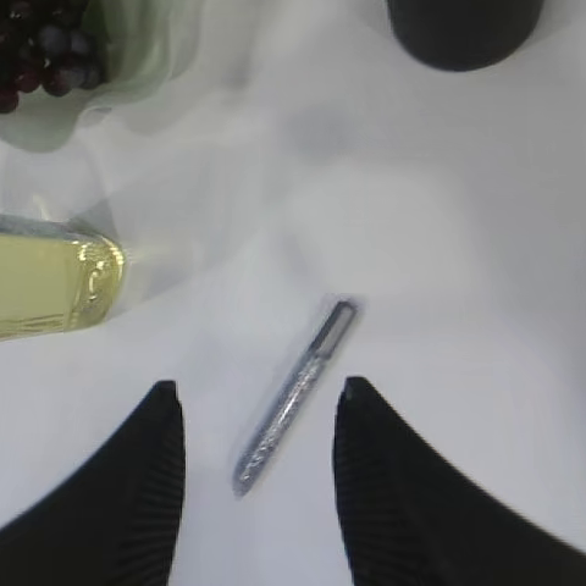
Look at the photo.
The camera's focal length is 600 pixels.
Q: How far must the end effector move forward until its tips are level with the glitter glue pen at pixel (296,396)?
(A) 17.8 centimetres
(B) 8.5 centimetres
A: A
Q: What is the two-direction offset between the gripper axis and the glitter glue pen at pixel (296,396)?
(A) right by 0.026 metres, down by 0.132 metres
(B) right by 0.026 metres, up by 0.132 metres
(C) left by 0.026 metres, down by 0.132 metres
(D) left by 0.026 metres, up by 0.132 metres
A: A
